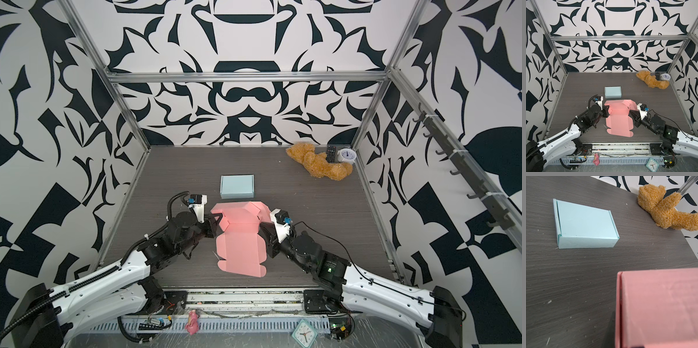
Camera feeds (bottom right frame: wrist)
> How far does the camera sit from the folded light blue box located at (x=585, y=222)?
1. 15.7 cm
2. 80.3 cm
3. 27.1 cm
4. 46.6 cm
3
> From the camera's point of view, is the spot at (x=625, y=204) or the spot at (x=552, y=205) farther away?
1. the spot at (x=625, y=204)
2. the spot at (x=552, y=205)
1
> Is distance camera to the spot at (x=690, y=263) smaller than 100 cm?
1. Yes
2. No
1
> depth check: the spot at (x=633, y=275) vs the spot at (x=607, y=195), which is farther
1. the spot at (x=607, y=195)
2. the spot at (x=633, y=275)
1
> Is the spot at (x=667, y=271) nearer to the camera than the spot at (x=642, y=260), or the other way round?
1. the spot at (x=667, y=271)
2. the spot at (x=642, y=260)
1
